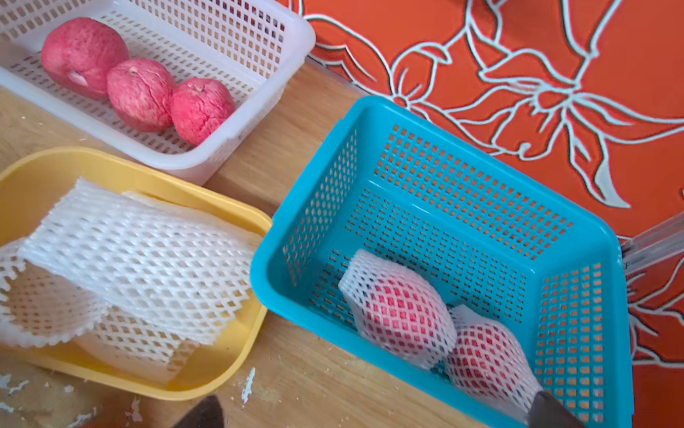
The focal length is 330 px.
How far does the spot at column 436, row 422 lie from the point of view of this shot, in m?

0.334

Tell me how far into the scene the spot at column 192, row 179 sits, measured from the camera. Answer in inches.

14.6

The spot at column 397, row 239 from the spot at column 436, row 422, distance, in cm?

19.8

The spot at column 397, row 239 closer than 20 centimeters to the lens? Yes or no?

no

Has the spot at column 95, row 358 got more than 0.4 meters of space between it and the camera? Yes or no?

no

